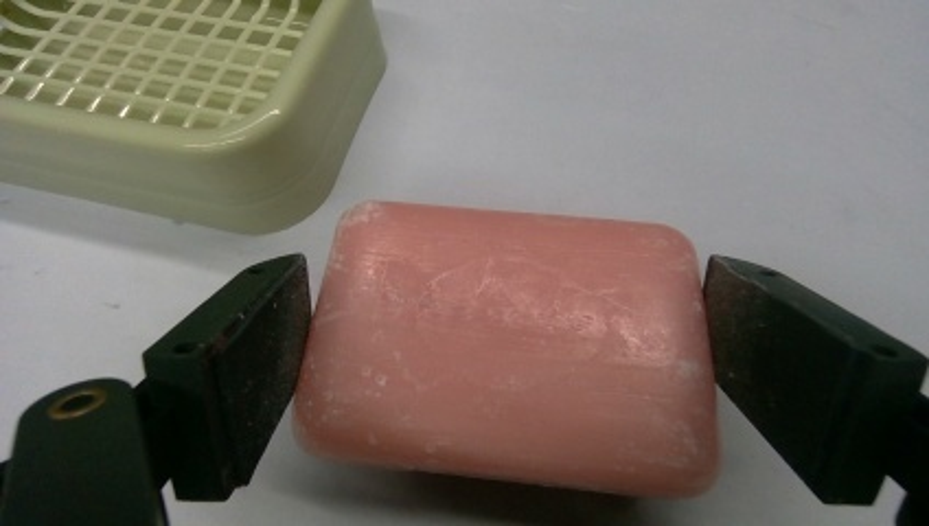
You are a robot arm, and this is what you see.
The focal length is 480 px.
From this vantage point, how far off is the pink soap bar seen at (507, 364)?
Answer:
0.077 m
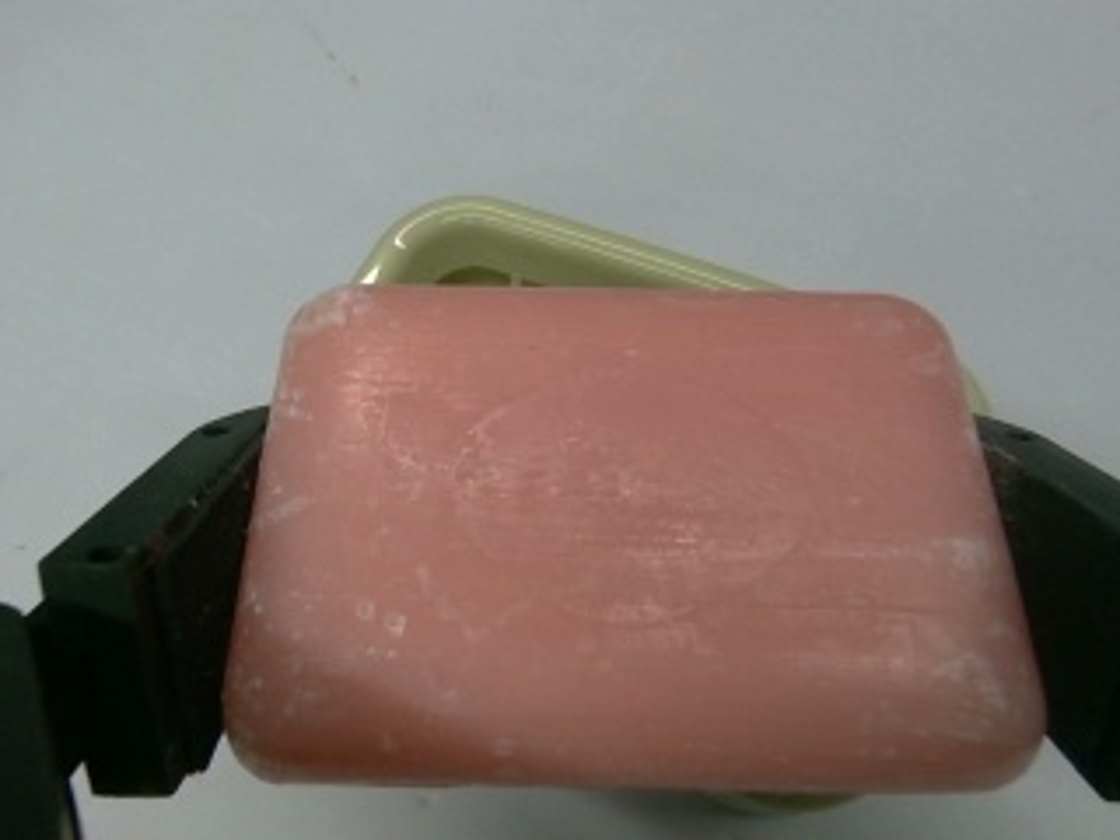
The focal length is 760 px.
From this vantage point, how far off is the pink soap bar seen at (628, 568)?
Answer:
0.068 m
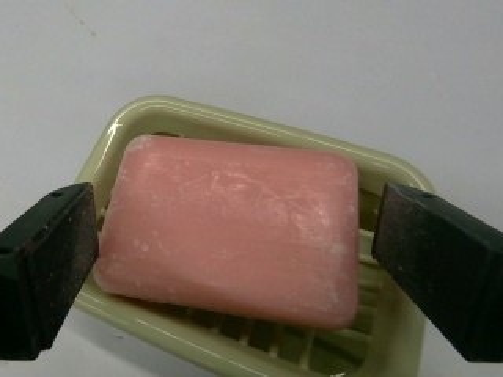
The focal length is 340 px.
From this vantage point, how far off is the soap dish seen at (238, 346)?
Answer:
0.101 m
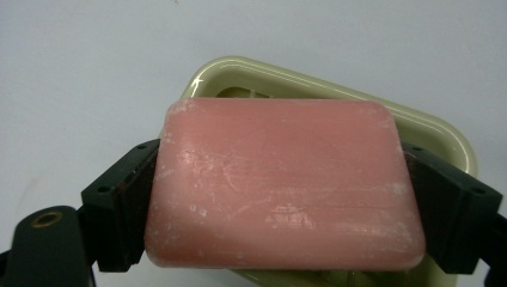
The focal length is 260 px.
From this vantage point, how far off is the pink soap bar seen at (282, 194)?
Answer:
0.068 m
